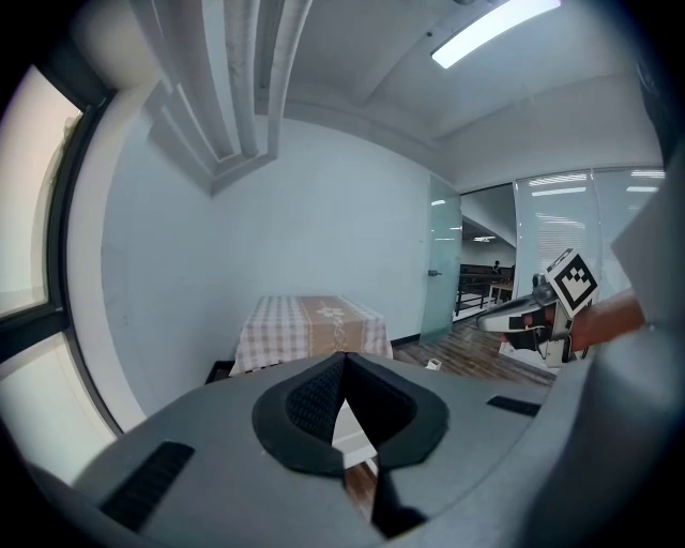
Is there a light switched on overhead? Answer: Yes, it is on.
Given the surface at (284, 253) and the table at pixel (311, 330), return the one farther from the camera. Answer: The surface at (284, 253) lies farther out.
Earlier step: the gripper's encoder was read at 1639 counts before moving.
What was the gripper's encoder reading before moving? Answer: 1639 counts
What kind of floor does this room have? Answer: The floor has a brown, wood-look finish.
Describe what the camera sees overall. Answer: A wide fisheye view shows a room with pale walls, a table covered by a checked cloth, and a glass door standing open. Dark gripper jaws are in the foreground, and another handheld device with a black-and-white square marker is on the right. Pipes run along the upper wall and a bright light is on the ceiling.
